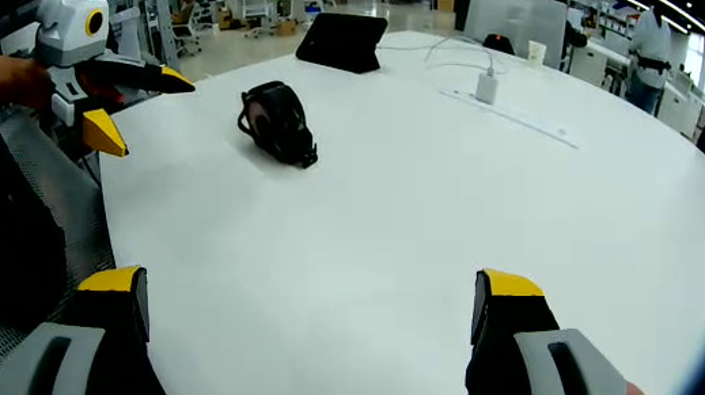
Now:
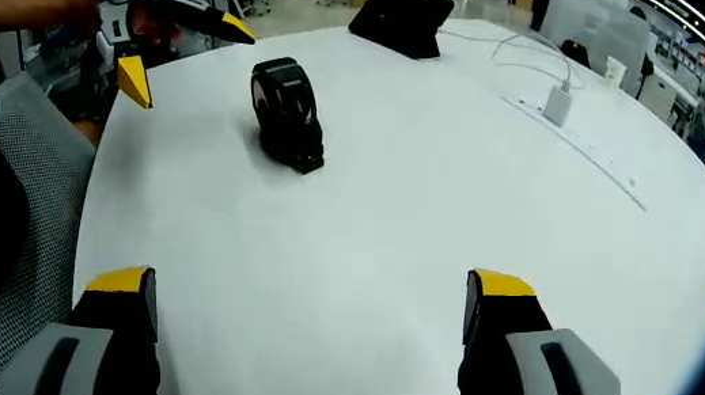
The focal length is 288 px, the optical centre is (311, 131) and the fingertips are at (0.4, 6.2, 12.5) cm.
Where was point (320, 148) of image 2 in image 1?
[313, 147]
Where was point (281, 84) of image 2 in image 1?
[279, 101]
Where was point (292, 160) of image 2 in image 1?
[293, 159]
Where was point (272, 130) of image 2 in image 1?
[274, 139]
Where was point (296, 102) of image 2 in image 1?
[293, 112]
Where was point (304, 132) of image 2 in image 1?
[299, 136]
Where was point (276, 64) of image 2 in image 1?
[268, 87]
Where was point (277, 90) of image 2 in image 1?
[276, 106]
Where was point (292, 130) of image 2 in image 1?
[290, 136]
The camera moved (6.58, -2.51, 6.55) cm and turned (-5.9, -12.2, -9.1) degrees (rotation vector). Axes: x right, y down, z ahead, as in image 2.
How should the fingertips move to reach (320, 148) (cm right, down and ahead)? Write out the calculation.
Same point in image 1: (313, 147)
Lens distortion: small
Corrected for the turn = (313, 147) rotated by (5.9, 12.2, 9.1) degrees = (375, 122)
Disparity in x = 375 - 320 = 55 px
Pixels from centre = 375 - 311 = 64 px
Depth = (focal length × move right - pixels from centre × move ahead) / disparity = (288 × 6.58 - 64 × 6.55) / 55 = (1895.04 - 419.2) / 55 = 1475.84 / 55 = 26.8 cm
Right of the camera = (x - centre x) × depth / focal length = (320 - 311) × 26.8 / 288 = 0.8 cm
Down from the camera = (y - centre y) × depth / focal length = (148 - 131) × 26.8 / 288 = 1.6 cm
From the fingertips = (right, down, depth) - fingertips = (0.8, 1.6, 26.8) - (0.4, 6.2, 12.5) = (0.4, -4.6, 14.3) cm
Would the fingertips close on that exact spot? no
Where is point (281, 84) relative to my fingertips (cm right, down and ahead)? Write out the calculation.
Same point in image 1: (279, 101)
Lens distortion: small
Corrected for the turn = (279, 101) rotated by (5.9, 12.2, 9.1) degrees = (348, 71)
Disparity in x = 348 - 281 = 67 px
Pixels from centre = 348 - 311 = 37 px
Depth = (focal length × move right - pixels from centre × move ahead) / disparity = (288 × 6.58 - 37 × 6.55) / 67 = (1895.04 - 242.35) / 67 = 1652.69 / 67 = 24.7 cm
Right of the camera = (x - centre x) × depth / focal length = (281 - 311) × 24.7 / 288 = -2.6 cm
Down from the camera = (y - centre y) × depth / focal length = (84 - 131) × 24.7 / 288 = -4.0 cm
From the fingertips = (right, down, depth) - fingertips = (-2.6, -4.0, 24.7) - (0.4, 6.2, 12.5) = (-3.0, -10.2, 12.2) cm
Would the fingertips close on that exact spot? no
